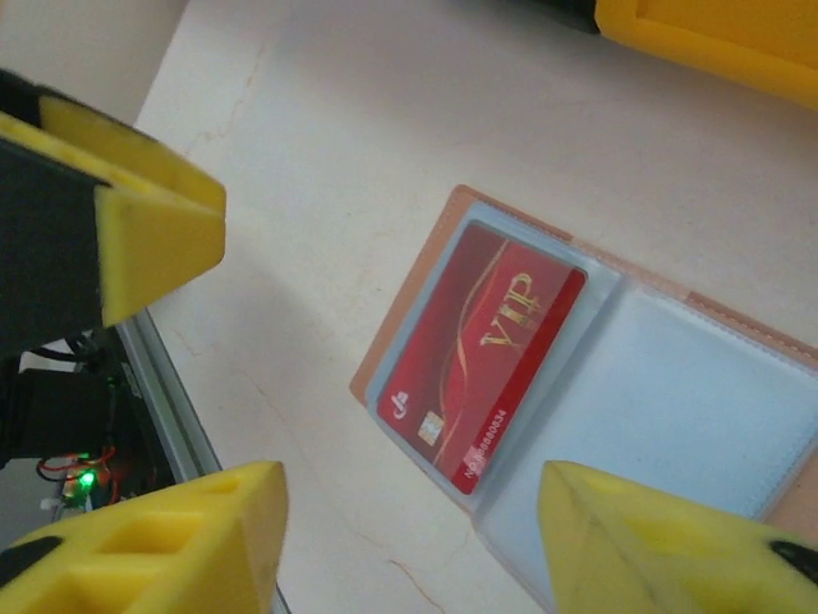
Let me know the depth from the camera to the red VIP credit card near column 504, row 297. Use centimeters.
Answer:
Approximately 17.8 cm.
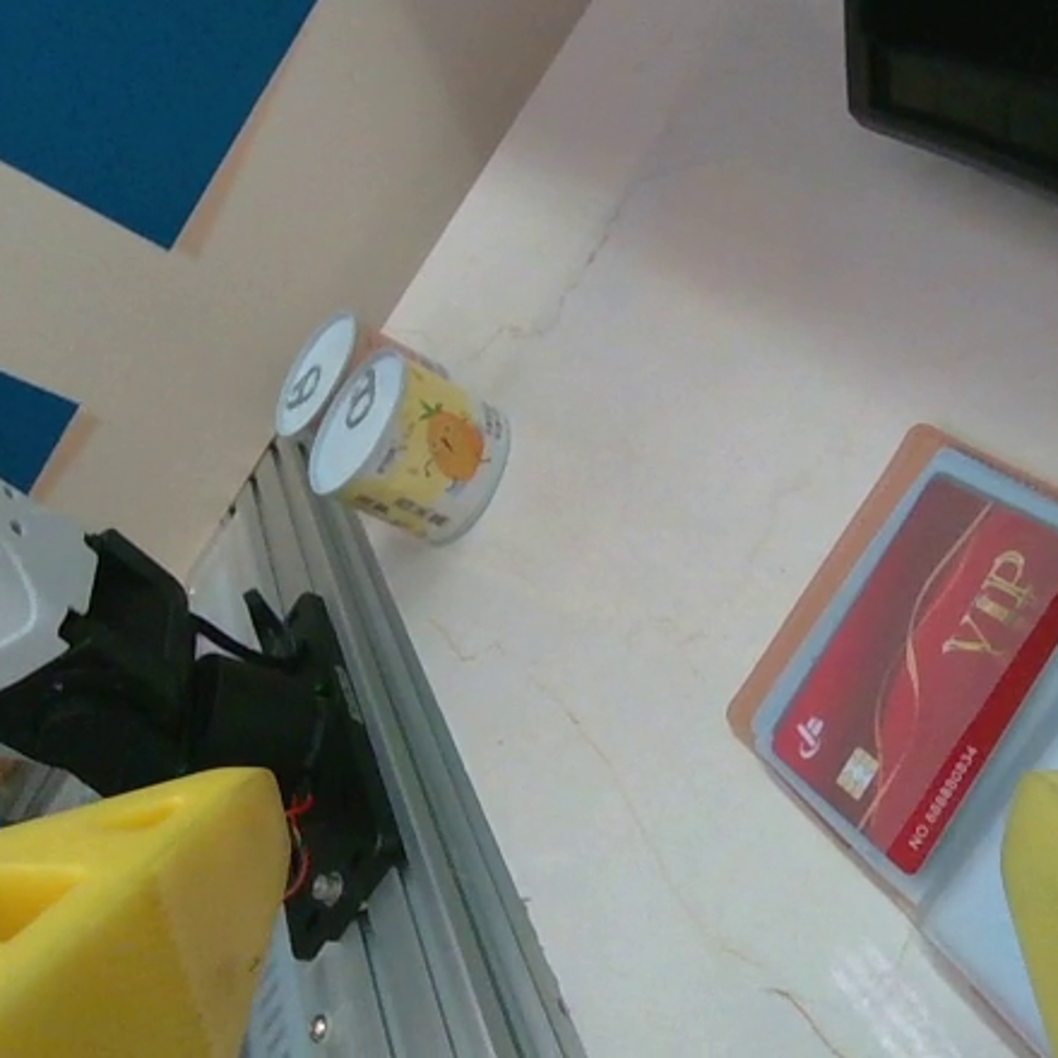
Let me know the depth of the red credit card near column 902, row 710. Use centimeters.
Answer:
Approximately 23.1 cm.
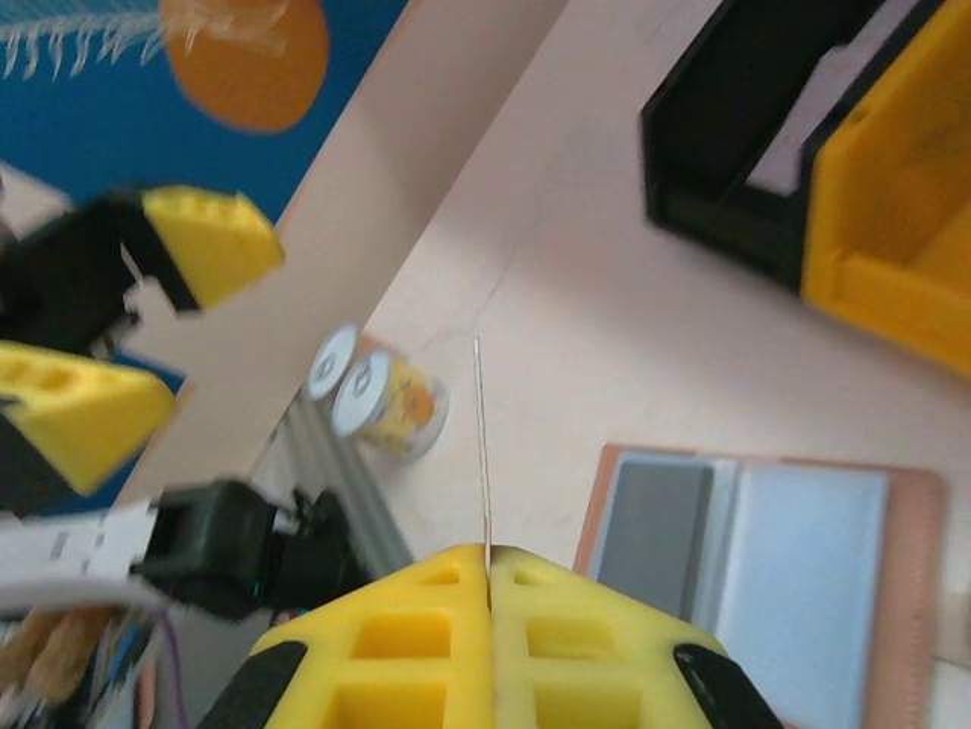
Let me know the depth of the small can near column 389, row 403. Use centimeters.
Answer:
Approximately 45.3 cm.
